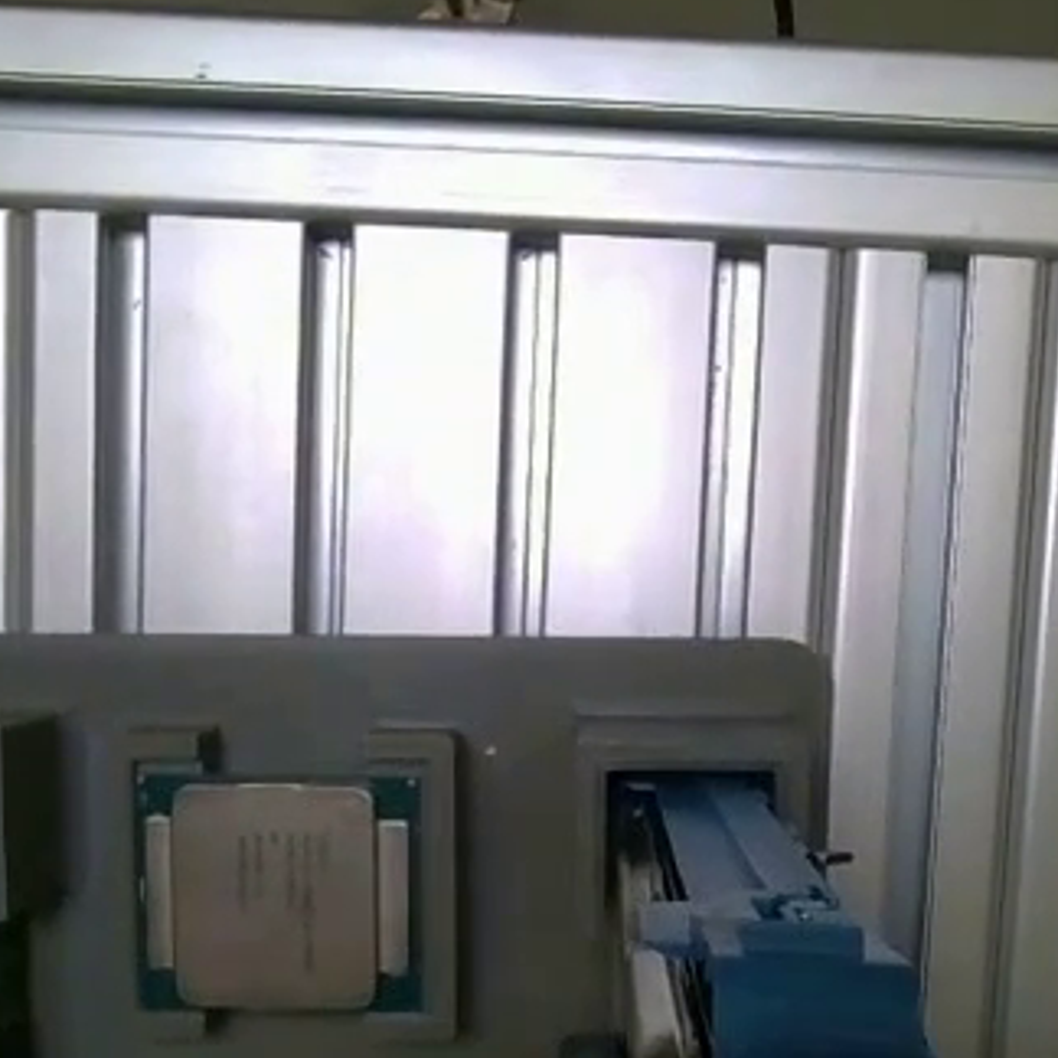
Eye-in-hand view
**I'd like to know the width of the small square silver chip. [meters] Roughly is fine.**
0.04

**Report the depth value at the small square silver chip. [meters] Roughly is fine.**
0.23

